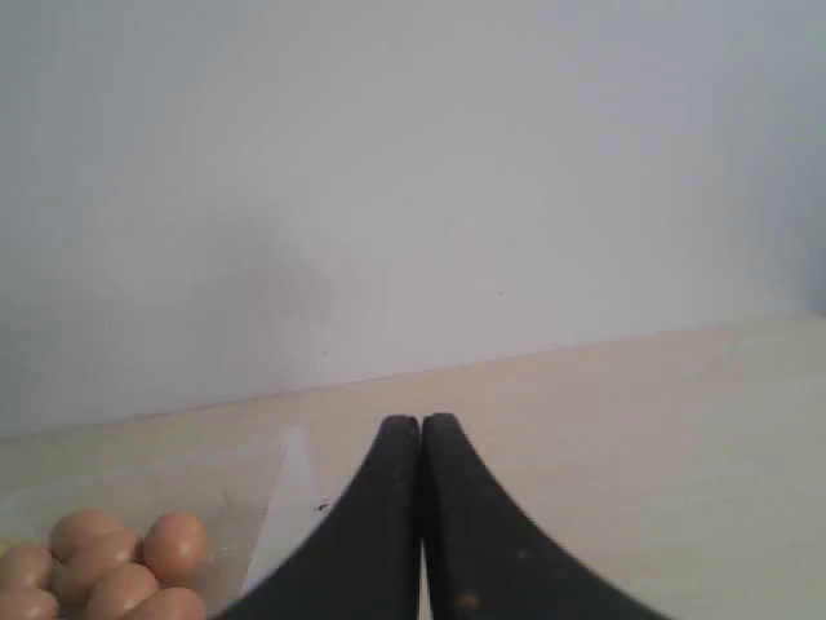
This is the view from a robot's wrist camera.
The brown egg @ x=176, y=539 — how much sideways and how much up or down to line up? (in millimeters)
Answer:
160 left / 244 down
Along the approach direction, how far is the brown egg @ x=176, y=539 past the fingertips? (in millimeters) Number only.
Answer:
254
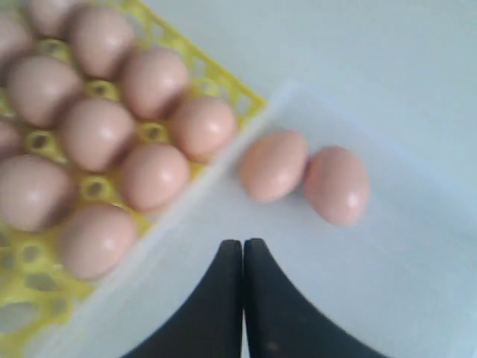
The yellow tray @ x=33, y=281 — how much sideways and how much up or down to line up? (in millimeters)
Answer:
121 left / 69 down
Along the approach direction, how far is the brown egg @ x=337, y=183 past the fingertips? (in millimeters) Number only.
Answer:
121
